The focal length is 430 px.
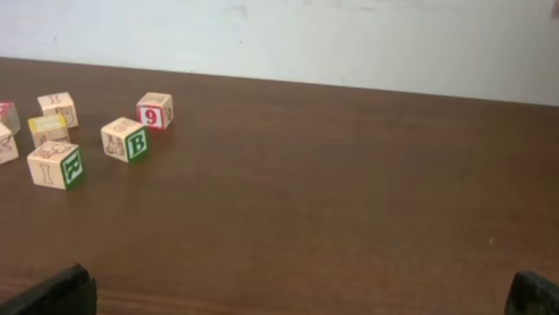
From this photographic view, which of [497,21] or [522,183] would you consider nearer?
[522,183]

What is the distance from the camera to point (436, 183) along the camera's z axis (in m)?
0.430

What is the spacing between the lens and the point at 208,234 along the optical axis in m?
0.352

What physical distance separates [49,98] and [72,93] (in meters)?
0.086

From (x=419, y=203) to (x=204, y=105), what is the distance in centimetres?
28.8

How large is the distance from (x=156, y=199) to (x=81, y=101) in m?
0.224

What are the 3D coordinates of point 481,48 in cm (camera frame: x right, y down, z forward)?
(28.3, -15.2, 57.7)

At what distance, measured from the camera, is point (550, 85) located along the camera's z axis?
0.599 metres

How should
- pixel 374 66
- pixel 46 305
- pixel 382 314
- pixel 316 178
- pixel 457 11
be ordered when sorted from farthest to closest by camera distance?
pixel 374 66, pixel 457 11, pixel 316 178, pixel 382 314, pixel 46 305

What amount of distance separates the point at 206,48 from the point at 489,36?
0.394m

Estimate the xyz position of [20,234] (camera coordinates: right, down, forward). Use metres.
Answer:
(-0.198, 0.059, 0.340)

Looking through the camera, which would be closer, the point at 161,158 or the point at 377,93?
the point at 161,158

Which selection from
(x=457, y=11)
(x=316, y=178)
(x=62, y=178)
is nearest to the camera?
(x=62, y=178)

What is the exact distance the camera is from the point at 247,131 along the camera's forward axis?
49.4 centimetres

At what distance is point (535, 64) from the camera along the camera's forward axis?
0.583 m

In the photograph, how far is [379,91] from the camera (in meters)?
0.615

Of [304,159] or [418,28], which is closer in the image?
[304,159]

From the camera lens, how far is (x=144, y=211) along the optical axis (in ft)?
1.216

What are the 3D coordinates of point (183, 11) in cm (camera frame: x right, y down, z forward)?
(-13.1, -19.9, 58.0)

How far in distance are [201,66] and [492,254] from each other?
450 mm

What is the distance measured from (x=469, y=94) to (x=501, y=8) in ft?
0.419

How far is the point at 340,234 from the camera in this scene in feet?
1.181

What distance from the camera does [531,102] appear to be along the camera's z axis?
0.616 meters
